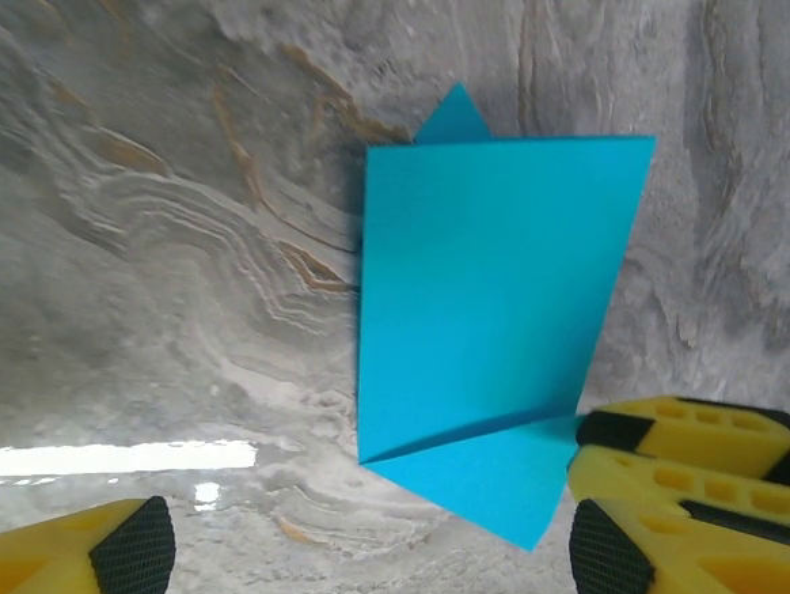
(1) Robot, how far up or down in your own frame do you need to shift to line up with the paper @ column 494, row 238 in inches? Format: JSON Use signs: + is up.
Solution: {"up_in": 1.1}
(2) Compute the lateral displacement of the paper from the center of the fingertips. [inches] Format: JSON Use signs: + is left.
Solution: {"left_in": -1.4}
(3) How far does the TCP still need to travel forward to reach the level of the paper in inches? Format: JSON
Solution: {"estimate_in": 3.2}
